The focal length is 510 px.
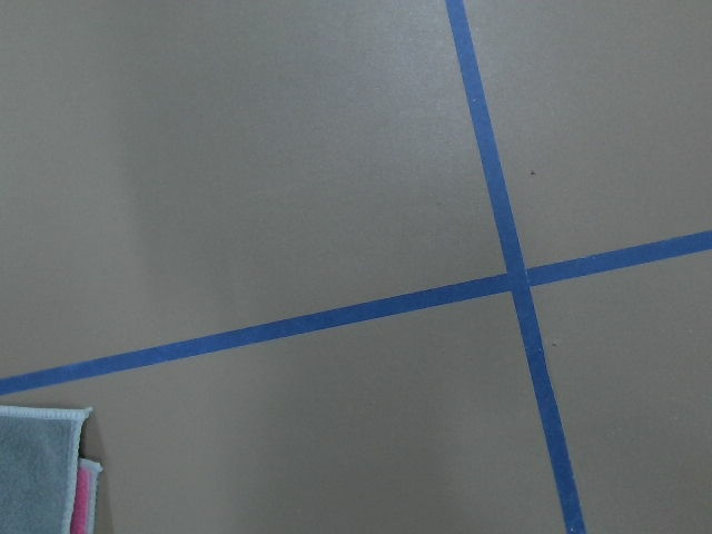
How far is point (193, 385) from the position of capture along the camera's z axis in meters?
0.304

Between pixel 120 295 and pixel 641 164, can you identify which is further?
pixel 120 295

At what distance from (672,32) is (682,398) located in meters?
0.204

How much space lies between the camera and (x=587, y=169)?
288 mm

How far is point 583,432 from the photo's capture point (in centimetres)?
27.7

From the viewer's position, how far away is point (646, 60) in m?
0.289

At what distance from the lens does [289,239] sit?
0.304 meters

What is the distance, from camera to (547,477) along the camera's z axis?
0.909 ft

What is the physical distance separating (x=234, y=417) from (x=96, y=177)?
17.3 centimetres

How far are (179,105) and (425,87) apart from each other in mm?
152

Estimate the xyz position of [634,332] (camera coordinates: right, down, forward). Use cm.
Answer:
(15.1, 3.6, 27.8)

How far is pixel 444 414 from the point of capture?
28.6 centimetres

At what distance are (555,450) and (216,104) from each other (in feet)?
0.924

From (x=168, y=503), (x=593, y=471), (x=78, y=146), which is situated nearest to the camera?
(x=593, y=471)

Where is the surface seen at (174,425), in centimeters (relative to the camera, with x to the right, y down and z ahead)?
(-10.8, 9.5, 30.3)

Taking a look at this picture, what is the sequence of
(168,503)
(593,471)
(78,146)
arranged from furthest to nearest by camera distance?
(78,146) → (168,503) → (593,471)

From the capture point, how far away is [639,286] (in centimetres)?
28.0

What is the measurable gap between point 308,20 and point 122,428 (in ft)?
0.891

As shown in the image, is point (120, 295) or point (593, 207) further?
point (120, 295)

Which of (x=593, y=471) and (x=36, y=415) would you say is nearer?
(x=593, y=471)

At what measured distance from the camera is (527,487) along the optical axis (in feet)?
0.911

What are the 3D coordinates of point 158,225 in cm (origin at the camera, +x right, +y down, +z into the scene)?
(-12.1, -2.4, 31.5)

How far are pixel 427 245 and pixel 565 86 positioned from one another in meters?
0.120
